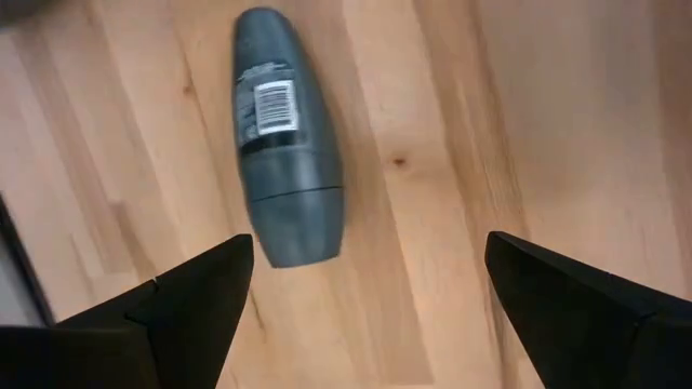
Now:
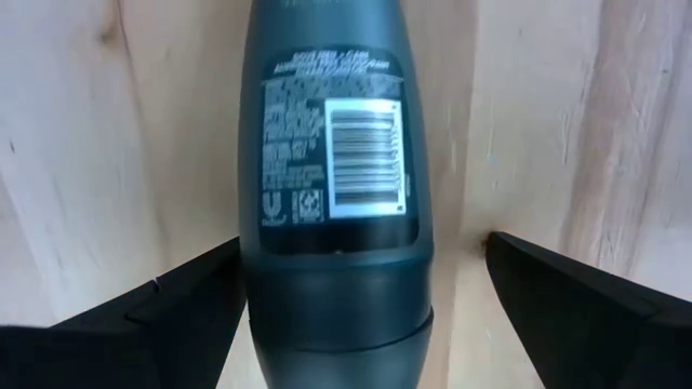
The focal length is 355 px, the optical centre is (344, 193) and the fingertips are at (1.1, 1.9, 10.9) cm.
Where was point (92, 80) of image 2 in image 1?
[182, 112]
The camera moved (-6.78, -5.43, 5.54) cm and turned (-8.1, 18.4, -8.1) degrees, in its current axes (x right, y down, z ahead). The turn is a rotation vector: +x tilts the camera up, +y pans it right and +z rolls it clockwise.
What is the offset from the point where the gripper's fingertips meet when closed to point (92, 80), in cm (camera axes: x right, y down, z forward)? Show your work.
Match in image 1: (182, 112)
Lens distortion: small
With the camera's turn undone = (182, 112) rotated by (8.1, -18.4, 8.1) degrees = (21, -10)
Parallax in y = -10 - 80 = -90 px
Pixels from centre = -10 - 193 = -203 px
Depth = (focal length * move down - pixels from centre * move ahead) / parallax = (355 * (-5.43) - (-203) * 5.54) / (-90) = (-1927.65 - (-1124.62)) / (-90) = -803.03 / (-90) = 8.9 cm
Right of the camera = (x - centre x) * depth / focal length = (92 - 344) * 8.9 / 355 = -6.3 cm
Down from the camera = (y - centre y) * depth / focal length = (80 - 193) * 8.9 / 355 = -2.8 cm
Offset = (right, down, depth) - fingertips = (-6.3, -2.8, 8.9) - (1.1, 1.9, 10.9) = (-7.4, -4.7, -2.0) cm
Between the fingers? no
